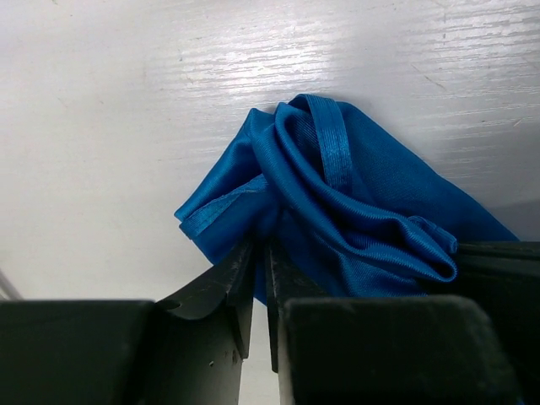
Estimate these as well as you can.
(1) Quick one: depth of the blue napkin located at [371, 194] in metres? Tell me briefly.
Solution: Somewhere near 0.119 metres.
(2) How far back is point [67, 160] relative to point [471, 43], as seen by the camera in metres? Tell me briefly.
Solution: About 0.058 metres further away.
(3) I want the depth gap: how far behind point [328, 170] is point [251, 106] in metres? Tell me briefly.
Solution: Roughly 0.025 metres.
(4) Find out if point [51, 239] is farther than 0.15 metres from the camera
Solution: yes
